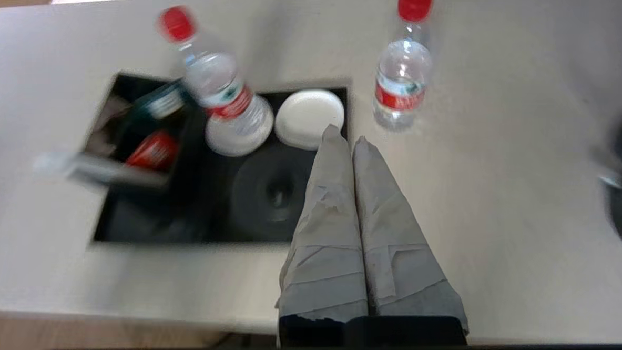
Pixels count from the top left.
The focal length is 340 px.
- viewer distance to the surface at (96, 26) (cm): 65.8
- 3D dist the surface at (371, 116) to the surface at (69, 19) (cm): 63.9
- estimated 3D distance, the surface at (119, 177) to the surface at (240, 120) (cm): 16.6
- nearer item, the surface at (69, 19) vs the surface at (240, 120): surface at (240, 120)
